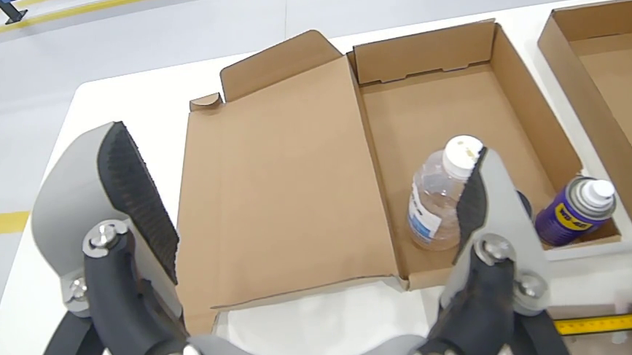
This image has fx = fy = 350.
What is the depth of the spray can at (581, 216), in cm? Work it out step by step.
Physical span ≈ 4.5 cm
Edge pixels: (558, 193), (595, 230)
Span in the image = sqrt((595 - 558)^2 + (230 - 193)^2) = 52 px
Distance from the camera = focal length * physical span / span in the image = 350 * 4.5 / 52 = 30.3 cm
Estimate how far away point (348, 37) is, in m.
0.611
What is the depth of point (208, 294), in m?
0.403
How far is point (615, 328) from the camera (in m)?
0.327
